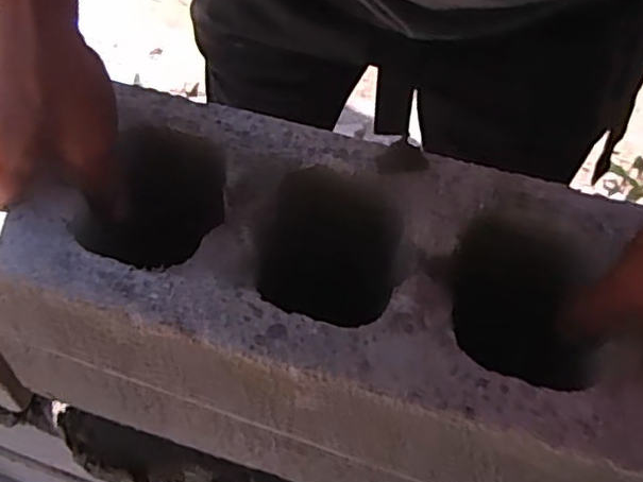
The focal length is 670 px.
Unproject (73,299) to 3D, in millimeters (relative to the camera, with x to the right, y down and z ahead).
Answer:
(-126, 30, 333)

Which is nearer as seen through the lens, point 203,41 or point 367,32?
point 367,32

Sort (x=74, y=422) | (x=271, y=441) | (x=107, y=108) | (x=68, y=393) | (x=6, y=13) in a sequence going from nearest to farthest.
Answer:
1. (x=6, y=13)
2. (x=107, y=108)
3. (x=271, y=441)
4. (x=68, y=393)
5. (x=74, y=422)

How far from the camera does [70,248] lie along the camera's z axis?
13.75 inches

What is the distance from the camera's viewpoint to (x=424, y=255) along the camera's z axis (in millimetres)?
369

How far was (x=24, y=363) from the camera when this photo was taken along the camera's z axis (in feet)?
1.450

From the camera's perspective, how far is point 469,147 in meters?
0.629

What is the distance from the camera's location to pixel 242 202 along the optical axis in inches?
14.85

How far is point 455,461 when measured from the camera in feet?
1.196

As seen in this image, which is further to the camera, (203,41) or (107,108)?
(203,41)

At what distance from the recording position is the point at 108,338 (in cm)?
35.9

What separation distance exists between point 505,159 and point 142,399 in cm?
39.3

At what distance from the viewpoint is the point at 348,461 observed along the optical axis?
412mm

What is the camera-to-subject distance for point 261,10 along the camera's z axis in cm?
54.0

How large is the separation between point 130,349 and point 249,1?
0.314 meters

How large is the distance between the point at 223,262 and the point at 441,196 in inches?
5.06

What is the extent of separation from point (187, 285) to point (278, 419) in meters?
0.100

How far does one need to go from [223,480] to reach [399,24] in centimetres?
37.7

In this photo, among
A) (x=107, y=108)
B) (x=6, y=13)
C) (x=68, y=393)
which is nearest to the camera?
(x=6, y=13)

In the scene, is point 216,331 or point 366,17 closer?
point 216,331

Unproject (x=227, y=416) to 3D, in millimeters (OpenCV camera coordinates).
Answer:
(-57, 104, 407)

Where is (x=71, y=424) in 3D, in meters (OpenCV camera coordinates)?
(-0.207, 0.151, 0.553)

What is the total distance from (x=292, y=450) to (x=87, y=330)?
5.83 inches
